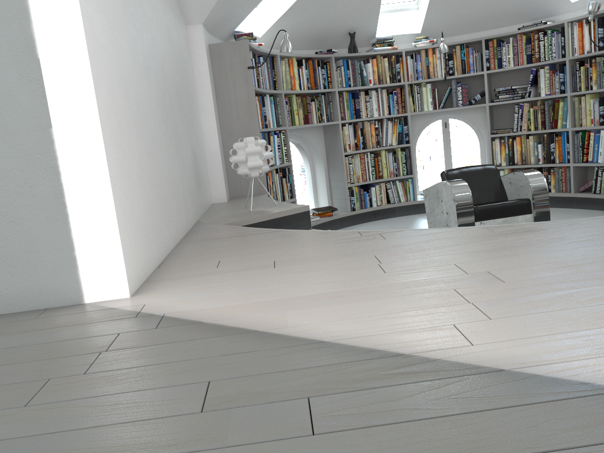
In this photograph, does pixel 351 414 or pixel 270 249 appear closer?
pixel 351 414

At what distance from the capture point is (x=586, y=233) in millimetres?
2039

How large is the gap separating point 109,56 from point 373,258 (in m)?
1.28

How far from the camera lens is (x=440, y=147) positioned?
31.5 metres

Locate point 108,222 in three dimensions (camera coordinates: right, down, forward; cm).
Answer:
(-69, 4, 186)

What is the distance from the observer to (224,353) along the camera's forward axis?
1.30 m

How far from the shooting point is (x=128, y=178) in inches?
81.6

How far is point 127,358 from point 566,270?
4.32 ft

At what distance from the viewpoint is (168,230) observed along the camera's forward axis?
105 inches

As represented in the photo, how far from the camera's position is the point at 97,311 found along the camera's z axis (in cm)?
178

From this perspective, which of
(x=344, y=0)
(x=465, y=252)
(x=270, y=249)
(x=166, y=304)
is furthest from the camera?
(x=344, y=0)

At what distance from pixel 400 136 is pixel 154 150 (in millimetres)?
4472

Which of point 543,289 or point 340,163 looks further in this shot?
point 340,163

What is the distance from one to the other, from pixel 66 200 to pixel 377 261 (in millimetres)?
1148

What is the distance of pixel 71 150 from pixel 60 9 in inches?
18.5

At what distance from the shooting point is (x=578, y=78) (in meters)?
5.64

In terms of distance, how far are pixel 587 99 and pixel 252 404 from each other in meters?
5.76

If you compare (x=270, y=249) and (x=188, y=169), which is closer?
(x=270, y=249)

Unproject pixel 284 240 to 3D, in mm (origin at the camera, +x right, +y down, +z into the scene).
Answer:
(-89, 148, 2576)

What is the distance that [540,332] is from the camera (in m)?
1.21

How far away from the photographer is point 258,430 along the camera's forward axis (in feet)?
3.08

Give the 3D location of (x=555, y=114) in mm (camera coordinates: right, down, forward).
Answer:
(2862, -1083, 5894)

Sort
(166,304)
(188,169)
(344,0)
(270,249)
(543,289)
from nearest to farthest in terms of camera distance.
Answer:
(543,289), (166,304), (270,249), (188,169), (344,0)
